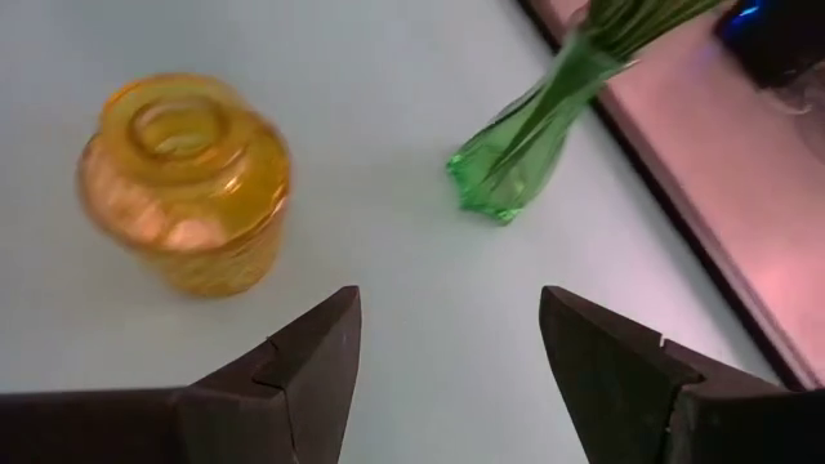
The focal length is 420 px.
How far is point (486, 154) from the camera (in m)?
0.246
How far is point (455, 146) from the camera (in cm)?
29.8
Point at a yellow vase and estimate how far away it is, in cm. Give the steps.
Position in the image: (184, 166)
Endpoints: (136, 251), (249, 107)
Span in pixels = √((249 − 136)² + (251 − 107)²) = 183 px
Actual span ≈ 6.2 cm
Distance from the camera = focal length × actual span ÷ span in pixels = 420 × 6.2 ÷ 183 = 14.2 cm
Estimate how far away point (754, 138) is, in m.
2.016
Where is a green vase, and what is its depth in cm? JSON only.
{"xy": [499, 168], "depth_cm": 24.0}
